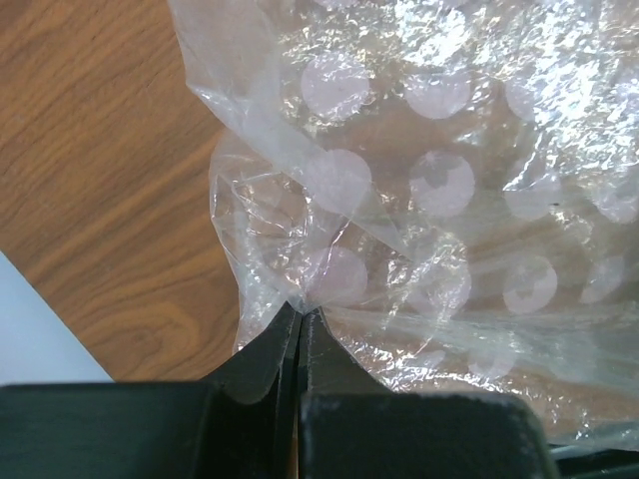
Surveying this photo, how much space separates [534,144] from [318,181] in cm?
9.6

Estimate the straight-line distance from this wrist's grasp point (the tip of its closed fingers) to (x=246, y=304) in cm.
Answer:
8.0

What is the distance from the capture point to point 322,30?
0.16m

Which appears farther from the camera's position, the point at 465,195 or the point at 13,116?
the point at 13,116

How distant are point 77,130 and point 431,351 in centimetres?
21.7

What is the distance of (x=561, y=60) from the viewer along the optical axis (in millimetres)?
151

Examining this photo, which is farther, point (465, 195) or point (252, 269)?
point (252, 269)

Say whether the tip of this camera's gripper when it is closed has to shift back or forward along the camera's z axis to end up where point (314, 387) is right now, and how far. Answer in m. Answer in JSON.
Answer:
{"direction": "back", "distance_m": 0.078}

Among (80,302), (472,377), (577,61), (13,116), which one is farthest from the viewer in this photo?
(80,302)

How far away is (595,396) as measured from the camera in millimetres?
193

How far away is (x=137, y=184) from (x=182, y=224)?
0.03m

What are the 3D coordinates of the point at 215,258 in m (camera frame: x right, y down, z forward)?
(-0.063, 0.009, 0.221)

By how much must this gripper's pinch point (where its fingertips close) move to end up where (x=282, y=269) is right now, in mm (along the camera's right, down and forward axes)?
(-14, -11, 50)

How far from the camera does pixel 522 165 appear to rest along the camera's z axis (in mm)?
167

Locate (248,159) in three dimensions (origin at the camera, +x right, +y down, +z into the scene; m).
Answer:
(-0.039, -0.041, 0.192)

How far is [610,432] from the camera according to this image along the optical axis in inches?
7.81

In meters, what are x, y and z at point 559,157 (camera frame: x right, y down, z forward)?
(0.099, -0.036, 0.163)

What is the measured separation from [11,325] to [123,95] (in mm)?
197

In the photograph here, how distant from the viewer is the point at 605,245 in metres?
0.17

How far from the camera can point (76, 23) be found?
0.18 meters

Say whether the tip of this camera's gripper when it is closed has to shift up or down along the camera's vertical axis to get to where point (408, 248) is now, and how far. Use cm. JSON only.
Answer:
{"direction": "up", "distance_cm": 2.1}

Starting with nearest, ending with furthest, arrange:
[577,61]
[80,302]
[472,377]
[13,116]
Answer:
1. [577,61]
2. [472,377]
3. [13,116]
4. [80,302]

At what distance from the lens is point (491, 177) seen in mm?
171

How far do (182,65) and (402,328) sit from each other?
0.537ft

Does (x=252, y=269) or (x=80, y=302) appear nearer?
(x=252, y=269)

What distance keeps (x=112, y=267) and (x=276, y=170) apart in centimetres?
12.9

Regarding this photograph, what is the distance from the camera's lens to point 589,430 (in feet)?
0.65
